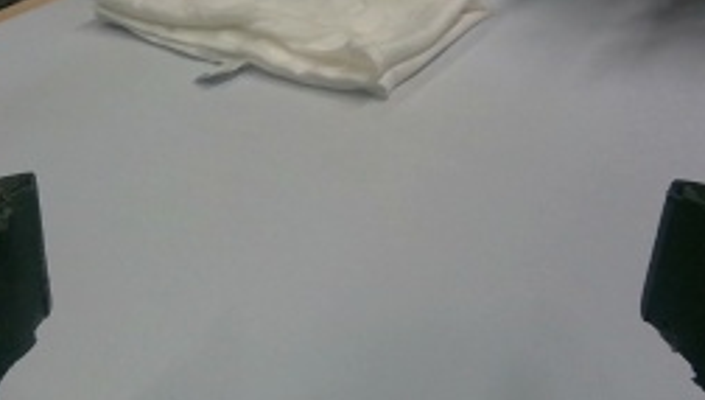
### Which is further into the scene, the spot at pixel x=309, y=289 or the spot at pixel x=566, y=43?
spot at pixel x=566, y=43

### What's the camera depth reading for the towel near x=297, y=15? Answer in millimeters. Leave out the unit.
365

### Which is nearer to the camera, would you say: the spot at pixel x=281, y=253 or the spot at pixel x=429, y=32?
spot at pixel x=281, y=253

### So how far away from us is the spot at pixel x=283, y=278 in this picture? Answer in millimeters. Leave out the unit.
215

